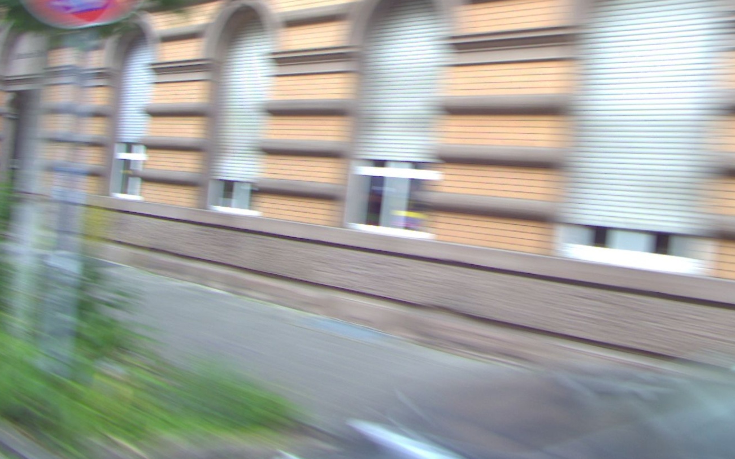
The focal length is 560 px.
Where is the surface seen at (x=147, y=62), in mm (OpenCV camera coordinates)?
(-4276, -3144, 11660)

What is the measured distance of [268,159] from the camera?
8843 mm

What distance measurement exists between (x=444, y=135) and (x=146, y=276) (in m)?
5.87

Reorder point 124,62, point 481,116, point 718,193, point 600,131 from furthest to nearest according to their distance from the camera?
1. point 124,62
2. point 481,116
3. point 600,131
4. point 718,193

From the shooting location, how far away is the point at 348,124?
8058 mm

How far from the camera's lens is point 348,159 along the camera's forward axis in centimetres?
802

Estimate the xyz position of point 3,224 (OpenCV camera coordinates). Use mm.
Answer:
(-3121, -34, 5261)

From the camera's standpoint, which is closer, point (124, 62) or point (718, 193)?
point (718, 193)

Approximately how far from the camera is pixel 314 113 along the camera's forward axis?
8260 millimetres

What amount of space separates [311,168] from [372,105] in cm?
124

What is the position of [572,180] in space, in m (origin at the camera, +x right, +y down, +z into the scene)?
(2.31, -0.53, 6.07)

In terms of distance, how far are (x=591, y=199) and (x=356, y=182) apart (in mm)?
3401

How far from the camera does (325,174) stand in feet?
26.5

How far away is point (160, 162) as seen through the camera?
34.8ft

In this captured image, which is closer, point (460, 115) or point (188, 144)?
point (460, 115)

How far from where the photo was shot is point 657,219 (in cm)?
558

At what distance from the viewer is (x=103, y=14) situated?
366 cm

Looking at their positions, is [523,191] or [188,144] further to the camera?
[188,144]

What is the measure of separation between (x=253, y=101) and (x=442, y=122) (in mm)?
4010

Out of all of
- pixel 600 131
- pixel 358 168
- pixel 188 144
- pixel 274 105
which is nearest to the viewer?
pixel 600 131

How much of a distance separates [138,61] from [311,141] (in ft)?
18.4

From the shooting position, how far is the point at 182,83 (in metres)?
10.3

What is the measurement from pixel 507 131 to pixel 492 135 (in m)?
0.18
